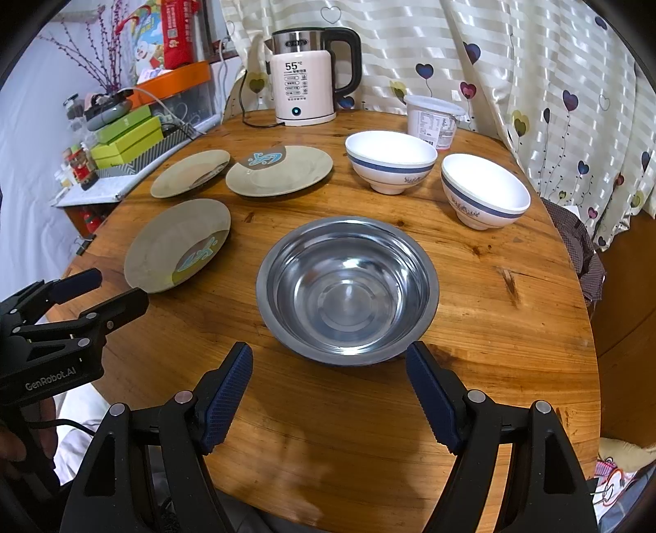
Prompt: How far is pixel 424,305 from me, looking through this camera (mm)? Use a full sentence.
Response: As far as I can tell, pixel 424,305 is 162 mm from the camera.

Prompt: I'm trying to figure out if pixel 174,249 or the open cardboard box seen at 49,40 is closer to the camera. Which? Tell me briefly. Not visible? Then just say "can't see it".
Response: can't see it

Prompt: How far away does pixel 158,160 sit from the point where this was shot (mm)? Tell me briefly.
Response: Looking through the camera, pixel 158,160 is about 482 mm away.

